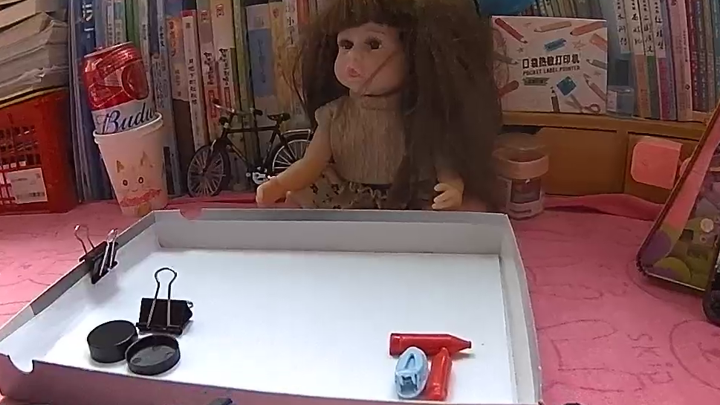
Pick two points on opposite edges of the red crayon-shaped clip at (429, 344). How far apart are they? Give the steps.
Actual size ~ 4.6 cm
Opposite edges: (389, 344), (471, 344)
Size in the image = 471 - 389 = 82 px
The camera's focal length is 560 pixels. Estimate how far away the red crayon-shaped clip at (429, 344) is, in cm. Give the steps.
Depth = focal length * actual size / size in the image = 560 * 4.6 / 82 = 31.4 cm
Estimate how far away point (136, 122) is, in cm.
50.4
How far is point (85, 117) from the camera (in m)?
0.563
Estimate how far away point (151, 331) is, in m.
0.330
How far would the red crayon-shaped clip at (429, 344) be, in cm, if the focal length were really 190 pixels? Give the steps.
Depth = focal length * actual size / size in the image = 190 * 4.6 / 82 = 10.7 cm
